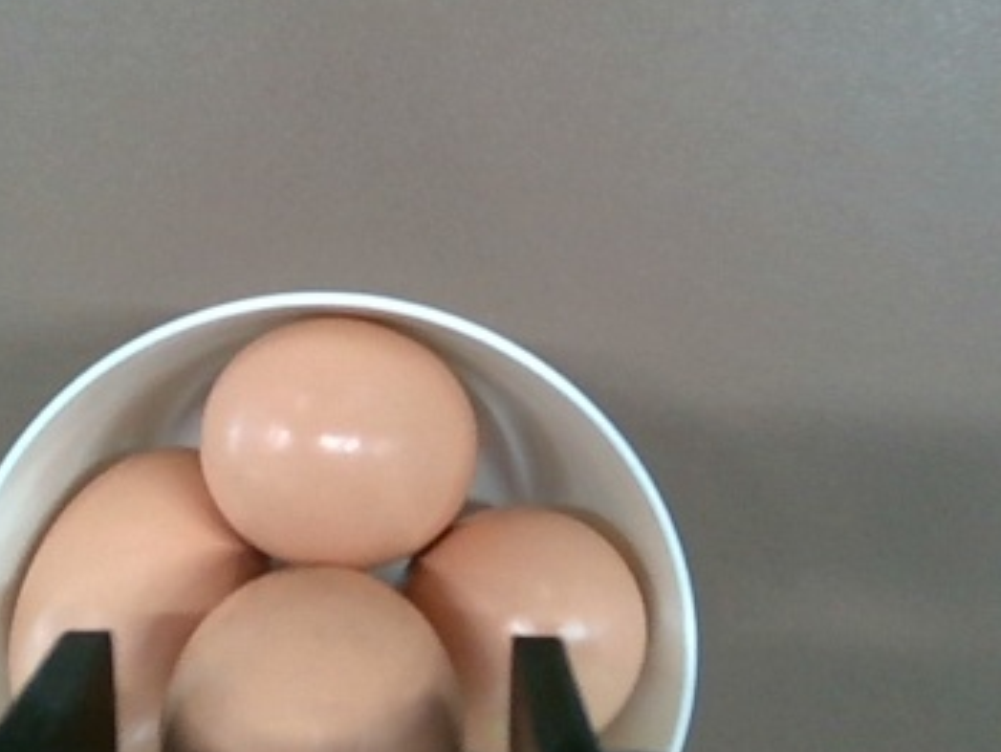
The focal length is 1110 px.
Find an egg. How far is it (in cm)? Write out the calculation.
Position in the image: (337, 426)
Edges: (201, 428), (475, 453)
Apparent size = √((475 − 201)² + (453 − 428)²) = 275 px
Real size ≈ 4.3 cm
Distance from the camera = focal length × real size / apparent size = 1110 × 4.3 / 275 = 17.4 cm
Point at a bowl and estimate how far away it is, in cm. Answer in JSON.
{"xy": [552, 452], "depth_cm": 19.1}
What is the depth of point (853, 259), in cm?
21.4
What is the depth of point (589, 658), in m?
0.168
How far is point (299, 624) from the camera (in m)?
0.156
